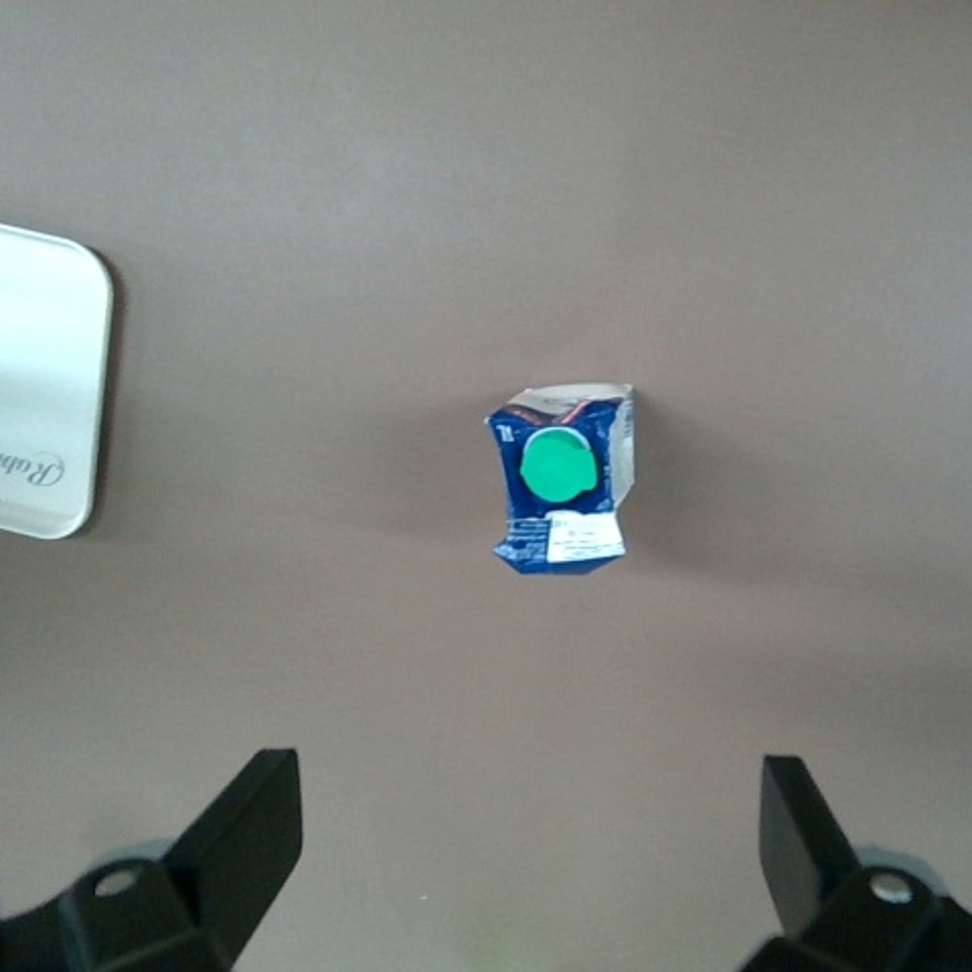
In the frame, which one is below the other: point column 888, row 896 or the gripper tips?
point column 888, row 896
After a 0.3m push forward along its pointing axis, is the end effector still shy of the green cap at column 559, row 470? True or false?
false
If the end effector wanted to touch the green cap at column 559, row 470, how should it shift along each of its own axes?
left by 0.001m, up by 0.046m and forward by 0.197m
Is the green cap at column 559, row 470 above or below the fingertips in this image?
above
